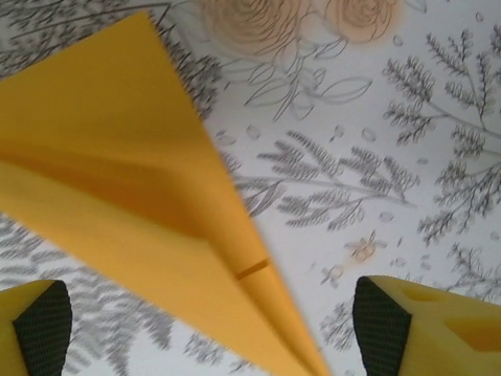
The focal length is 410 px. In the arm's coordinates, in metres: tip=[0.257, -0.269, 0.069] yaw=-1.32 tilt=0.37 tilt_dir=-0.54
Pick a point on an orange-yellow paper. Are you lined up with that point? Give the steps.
Orange-yellow paper: at (89, 146)
Going straight down, the gripper lands at: (172, 223)
Gap right in the picture ~ -0.026 m
Gap up in the picture ~ 0.028 m
Picture right, in the arm's axes = (cos(yaw), sin(yaw)) = (cos(-1.32), sin(-1.32)) = (0.248, -0.969)
Picture up, in the arm's axes = (-sin(yaw), cos(yaw)) = (0.969, 0.248)
Move = gap right * picture right + gap up * picture up = -0.026 * (0.248, -0.969) + 0.028 * (0.969, 0.248) = (0.021, 0.032) m
Target = tip + move = (0.257, -0.269) + (0.021, 0.032) = (0.278, -0.237) m
Length of the move = sqrt(0.021**2 + 0.032**2) = 0.038 m
Lined up (within 0.02 m)? 0.038 >= 0.02, so no
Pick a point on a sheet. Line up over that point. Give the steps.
Sheet: at (347, 35)
Going straight down, the gripper lands at: (172, 223)
Gap right in the picture ~ 0.067 m
Gap up in the picture ~ 0.062 m
Picture right, in the arm's axes = (cos(yaw), sin(yaw)) = (cos(-1.32), sin(-1.32)) = (0.248, -0.969)
Picture up, in the arm's axes = (-sin(yaw), cos(yaw)) = (0.969, 0.248)
Move = gap right * picture right + gap up * picture up = 0.067 * (0.248, -0.969) + 0.062 * (0.969, 0.248) = (0.077, -0.050) m
Target = tip + move = (0.257, -0.269) + (0.077, -0.050) = (0.334, -0.319) m
Length of the move = sqrt(0.077**2 + (-0.050)**2) = 0.092 m
Lined up before the move (within 0.02 m)? 0.092 >= 0.02, so no
